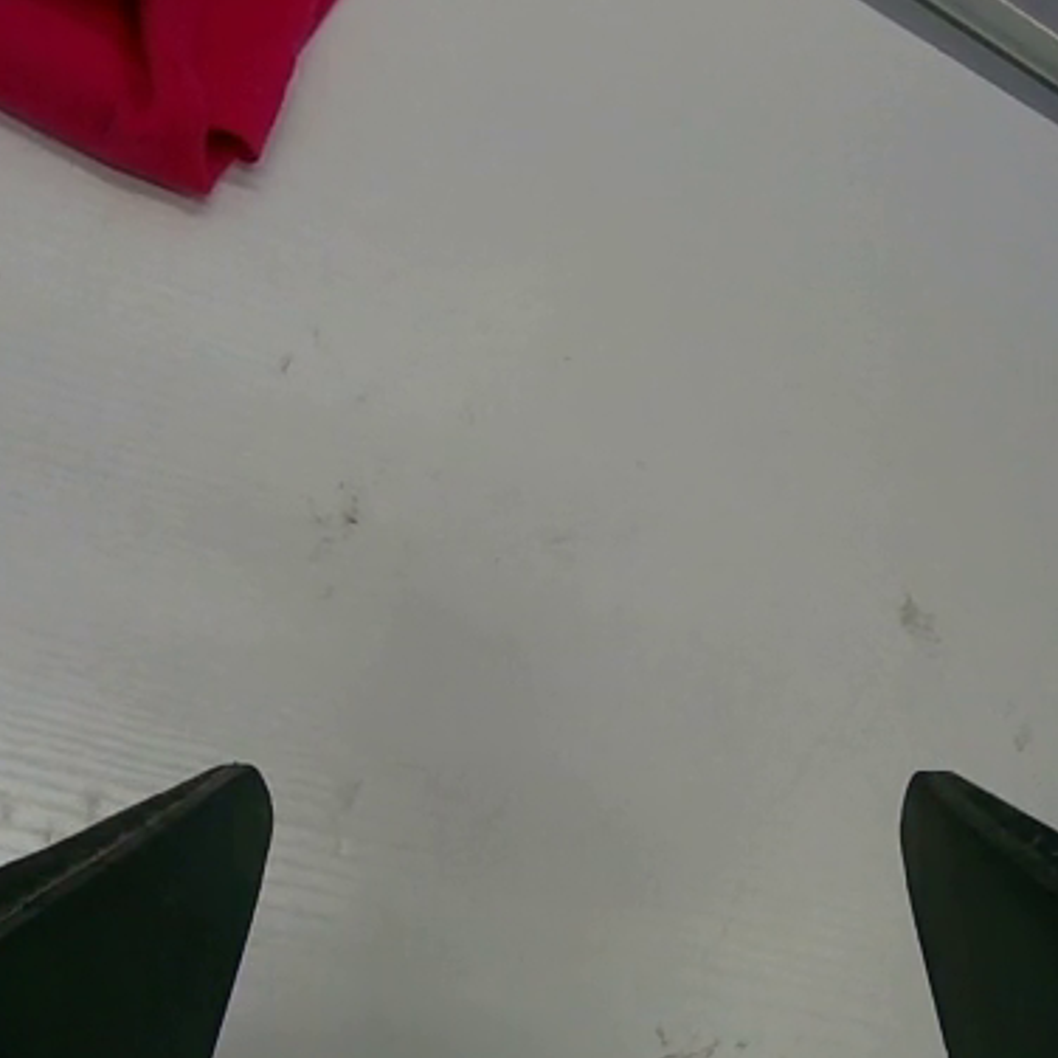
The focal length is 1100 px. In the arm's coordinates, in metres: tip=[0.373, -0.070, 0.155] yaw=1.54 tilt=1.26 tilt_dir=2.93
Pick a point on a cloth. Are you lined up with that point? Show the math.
Cloth: at (164, 83)
Going straight down, the gripper lands at: (323, 896)
Error right in the picture ≈ -0.066 m
Error up in the picture ≈ 0.185 m
Picture right, in the arm's axes = (cos(yaw), sin(yaw)) = (cos(1.54), sin(1.54)) = (0.031, 1.000)
Picture up, in the arm's axes = (-sin(yaw), cos(yaw)) = (-1.000, 0.031)
Move = error right * picture right + error up * picture up = -0.066 * (0.031, 1.000) + 0.185 * (-1.000, 0.031) = (-0.187, -0.060) m
Target = tip + move = (0.373, -0.070) + (-0.187, -0.060) = (0.186, -0.130) m
Length of the move = sqrt((-0.187)^2 + (-0.060)^2) = 0.196 m
Lined up (within 0.02 m)? 0.196 >= 0.02, so no
